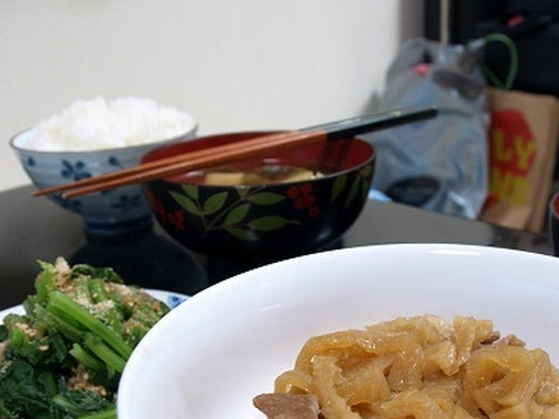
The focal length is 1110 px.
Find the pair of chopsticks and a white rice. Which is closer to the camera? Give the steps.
Pair of chopsticks: at (241, 152), depth ~ 59.8 cm
White rice: at (108, 125), depth ~ 70.5 cm
Comparison: 59.8 < 70.5
Answer: pair of chopsticks
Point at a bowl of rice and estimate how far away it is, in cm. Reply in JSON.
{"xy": [100, 154], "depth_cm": 65.5}
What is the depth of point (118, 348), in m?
0.512
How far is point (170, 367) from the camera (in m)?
0.435
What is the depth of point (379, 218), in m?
0.690
